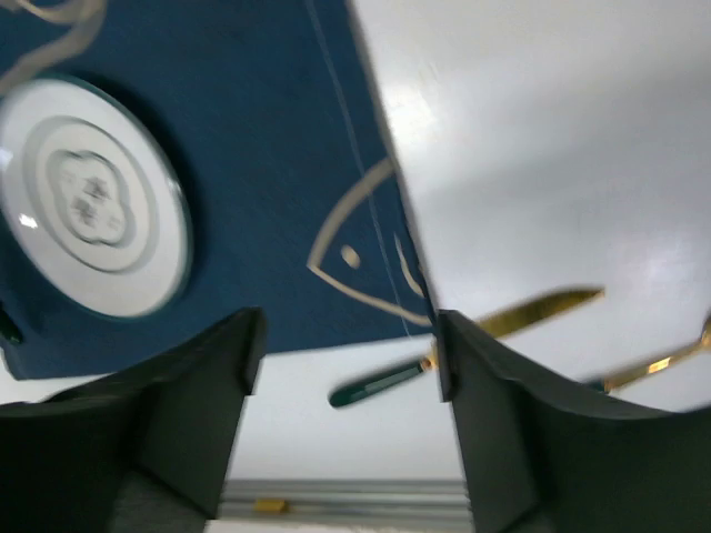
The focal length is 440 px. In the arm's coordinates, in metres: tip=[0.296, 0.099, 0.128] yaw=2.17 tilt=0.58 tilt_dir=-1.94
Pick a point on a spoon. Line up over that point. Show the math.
Spoon: at (657, 361)
Where the gripper would land: (427, 221)
Gap right in the picture ~ 0.133 m
Gap up in the picture ~ -0.068 m
Picture right, in the arm's axes = (cos(yaw), sin(yaw)) = (cos(2.17), sin(2.17)) = (-0.564, 0.826)
Picture up, in the arm's axes = (-sin(yaw), cos(yaw)) = (-0.826, -0.564)
Move = gap right * picture right + gap up * picture up = 0.133 * (-0.564, 0.826) + (-0.068) * (-0.826, -0.564) = (-0.019, 0.148) m
Goal = tip + move = (0.296, 0.099) + (-0.019, 0.148) = (0.277, 0.247) m
Distance to move = sqrt((-0.019)**2 + 0.148**2) = 0.149 m
Lined up before the move (within 0.02 m)? 0.149 >= 0.02, so no
